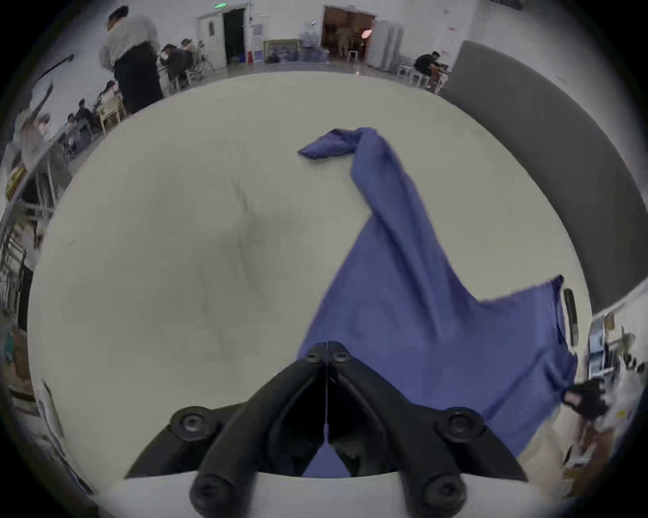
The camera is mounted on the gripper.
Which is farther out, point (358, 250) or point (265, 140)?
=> Point (265, 140)
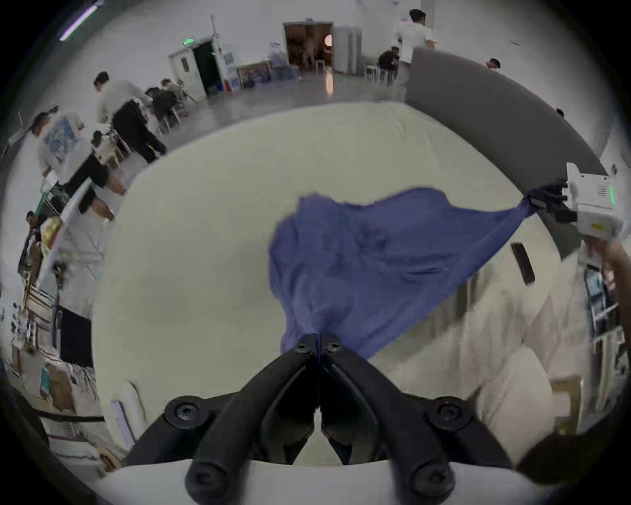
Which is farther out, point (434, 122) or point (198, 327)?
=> Point (434, 122)
